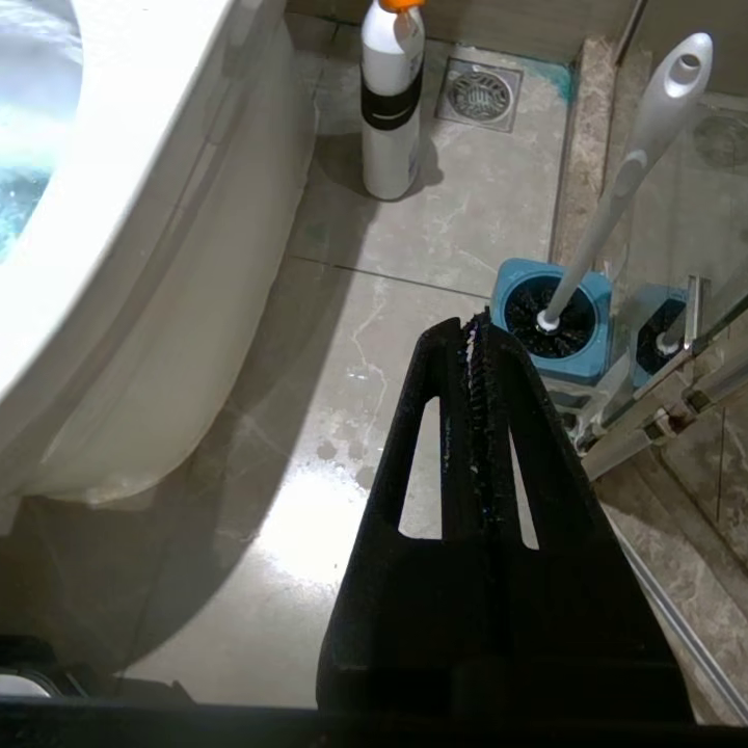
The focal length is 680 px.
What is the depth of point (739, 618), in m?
0.61
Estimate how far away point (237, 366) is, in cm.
71.4
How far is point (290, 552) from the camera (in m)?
0.67
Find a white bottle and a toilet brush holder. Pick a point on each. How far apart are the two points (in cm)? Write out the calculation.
White bottle: pixel (391, 29), depth ≈ 58.4 cm
Toilet brush holder: pixel (570, 351), depth ≈ 56.8 cm
Offset across the image ≈ 31.9 cm
Depth offset = 58.4 - 56.8 = 1.6 cm
Total distance = √(offset across the image² + depth offset²) = √(31.9² + 1.6²) = 31.9 cm
